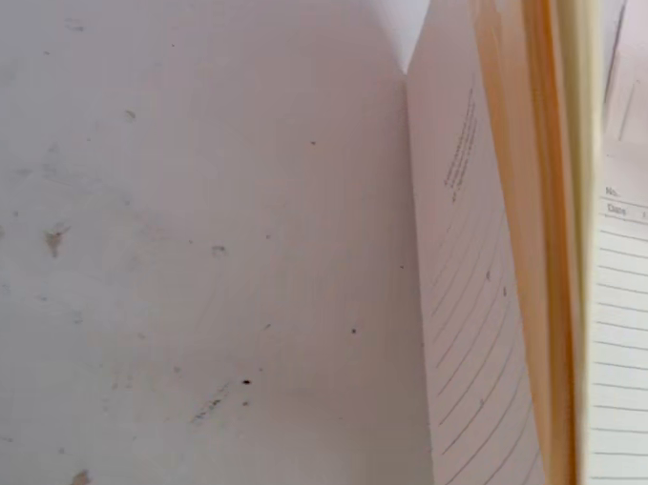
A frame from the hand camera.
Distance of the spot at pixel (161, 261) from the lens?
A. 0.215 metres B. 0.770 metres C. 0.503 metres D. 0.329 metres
A
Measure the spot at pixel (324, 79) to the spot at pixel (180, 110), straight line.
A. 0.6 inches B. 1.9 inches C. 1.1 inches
B
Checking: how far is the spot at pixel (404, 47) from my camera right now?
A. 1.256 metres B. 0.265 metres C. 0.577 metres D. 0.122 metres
B
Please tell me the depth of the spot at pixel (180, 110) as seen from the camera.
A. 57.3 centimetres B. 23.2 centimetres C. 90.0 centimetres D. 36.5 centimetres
B
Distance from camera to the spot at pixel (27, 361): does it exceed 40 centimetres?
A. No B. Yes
A
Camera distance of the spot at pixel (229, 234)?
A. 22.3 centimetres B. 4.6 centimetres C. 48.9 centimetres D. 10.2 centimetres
A
